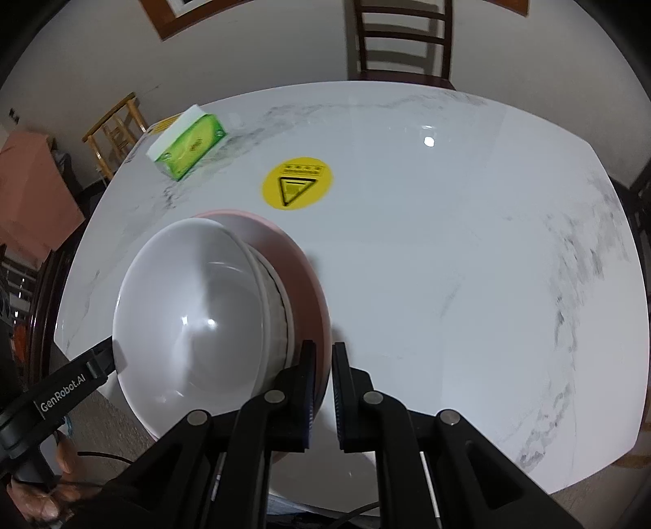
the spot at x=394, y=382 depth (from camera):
0.215 meters.
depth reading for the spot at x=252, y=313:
0.145 meters.
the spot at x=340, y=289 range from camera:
0.256 meters.
